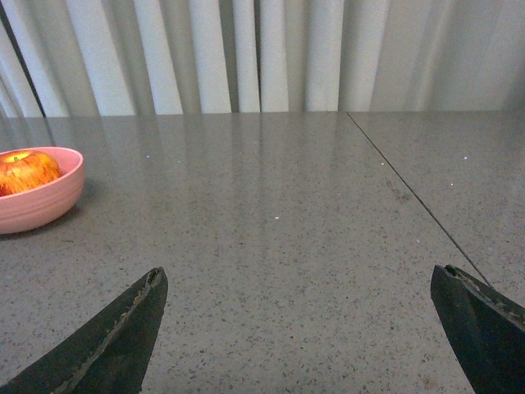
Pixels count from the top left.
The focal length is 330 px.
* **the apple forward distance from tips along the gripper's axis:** 0.22 meters
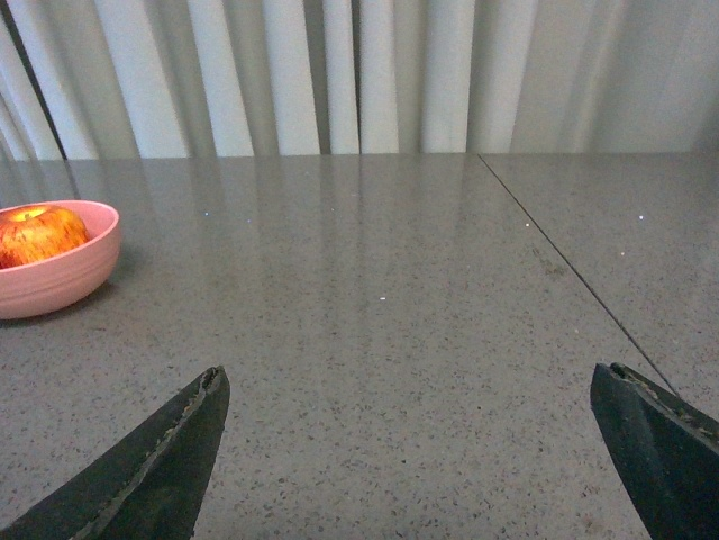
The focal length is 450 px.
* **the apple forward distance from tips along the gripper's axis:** 0.22 meters
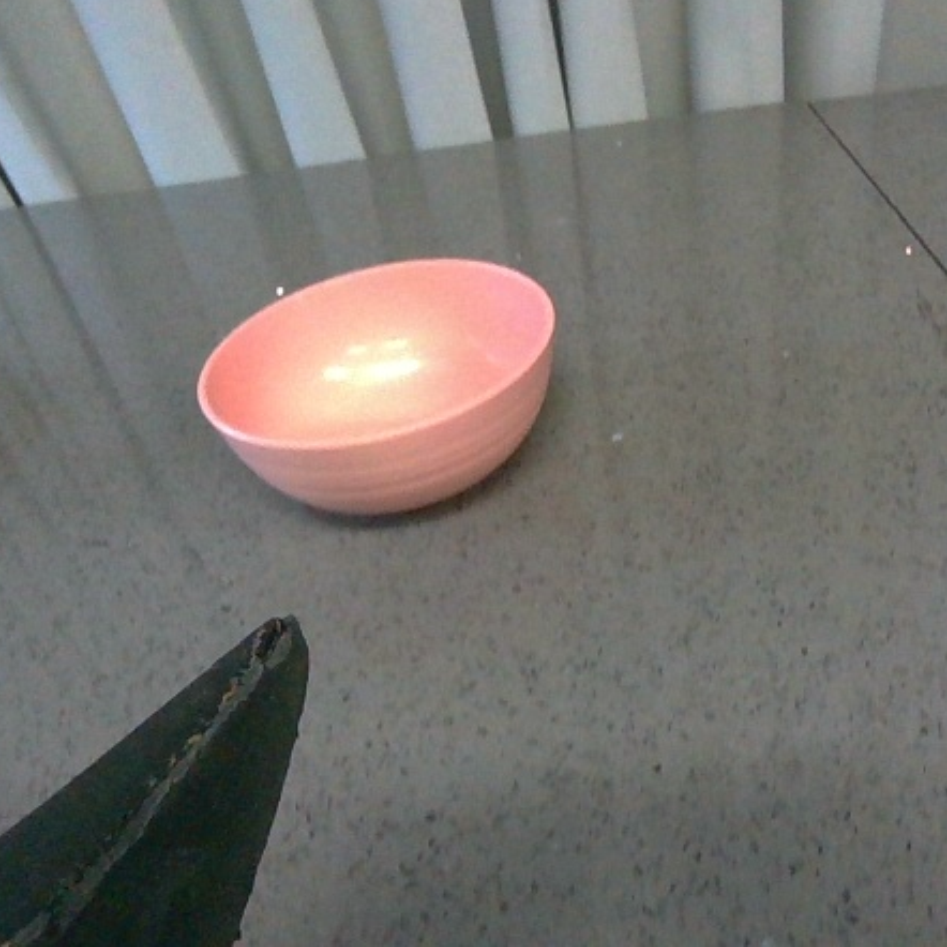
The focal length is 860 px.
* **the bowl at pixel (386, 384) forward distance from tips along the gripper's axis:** 0.26 meters
